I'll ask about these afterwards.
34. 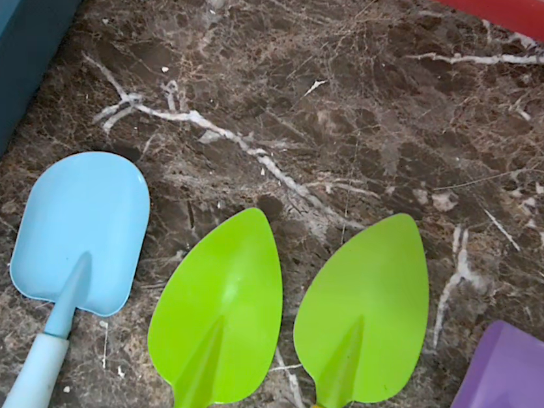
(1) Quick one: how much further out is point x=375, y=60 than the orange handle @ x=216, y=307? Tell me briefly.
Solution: Around 39 mm deeper.
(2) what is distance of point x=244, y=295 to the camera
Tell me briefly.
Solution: Maybe 257 mm.
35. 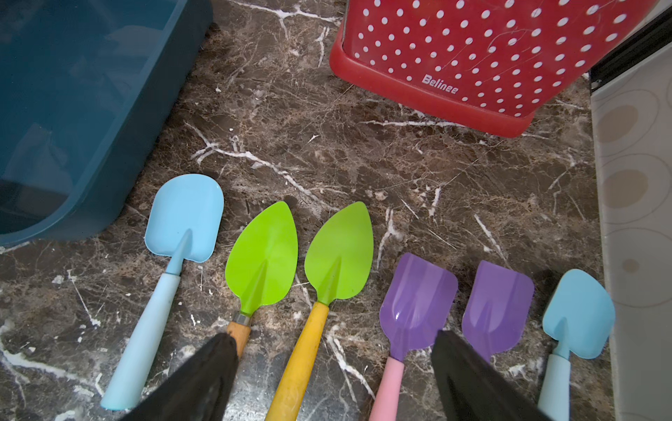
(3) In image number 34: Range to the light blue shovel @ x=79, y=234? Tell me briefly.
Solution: 270 mm or so.
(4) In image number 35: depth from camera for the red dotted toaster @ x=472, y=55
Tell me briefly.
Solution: I'd estimate 240 mm.
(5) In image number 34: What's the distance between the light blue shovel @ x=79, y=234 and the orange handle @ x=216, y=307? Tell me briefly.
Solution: ~93 mm
